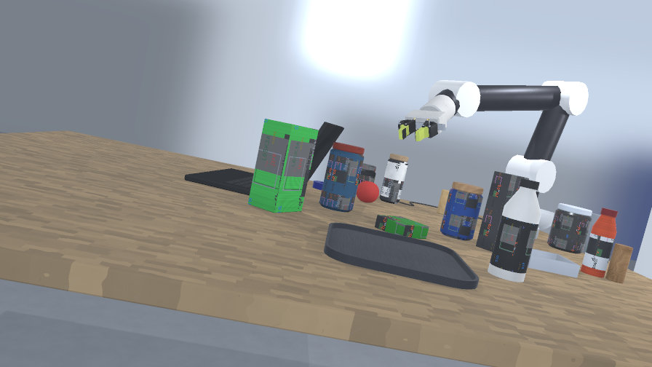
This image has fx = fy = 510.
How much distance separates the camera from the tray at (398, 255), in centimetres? 81.2 cm.
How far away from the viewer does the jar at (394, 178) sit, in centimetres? 150.2 cm.
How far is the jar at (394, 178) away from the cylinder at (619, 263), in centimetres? 64.7 cm.
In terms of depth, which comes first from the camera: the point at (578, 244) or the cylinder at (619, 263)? The cylinder at (619, 263).
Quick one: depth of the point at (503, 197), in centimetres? 104.5 cm.
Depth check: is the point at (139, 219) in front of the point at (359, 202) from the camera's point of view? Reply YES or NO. YES.
